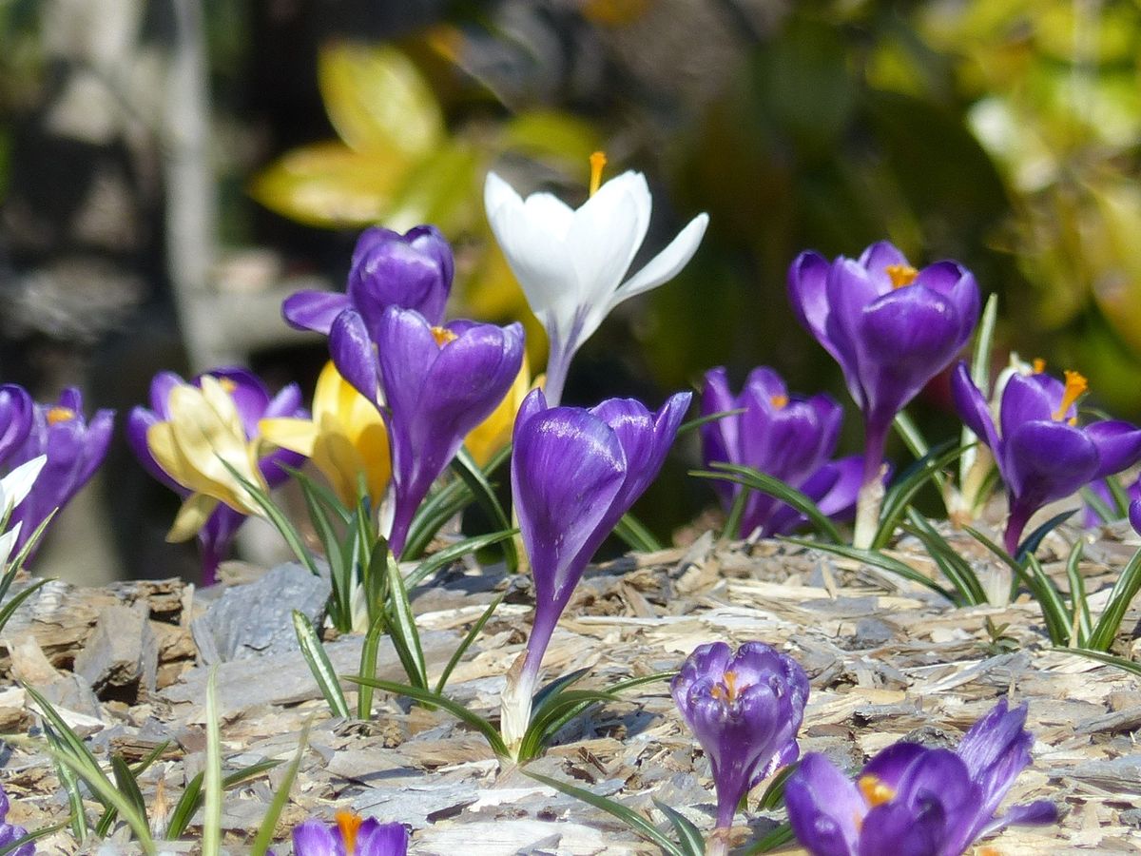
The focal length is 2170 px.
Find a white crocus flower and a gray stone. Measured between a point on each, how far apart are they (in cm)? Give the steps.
White crocus flower: pixel (582, 256), depth ≈ 67.2 cm
Gray stone: pixel (261, 615), depth ≈ 69.8 cm
Offset across the image ≈ 15.3 cm
Depth offset = 69.8 − 67.2 = 2.6 cm
Straight-line distance = √(offset across the image² + depth offset²) = √(15.3² + 2.6²) = 15.5 cm
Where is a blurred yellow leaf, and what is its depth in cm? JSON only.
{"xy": [331, 184], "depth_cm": 117.8}
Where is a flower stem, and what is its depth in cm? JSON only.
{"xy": [871, 486], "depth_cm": 75.6}
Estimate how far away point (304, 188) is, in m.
1.183
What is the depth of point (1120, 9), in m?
1.390
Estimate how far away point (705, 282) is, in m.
1.163
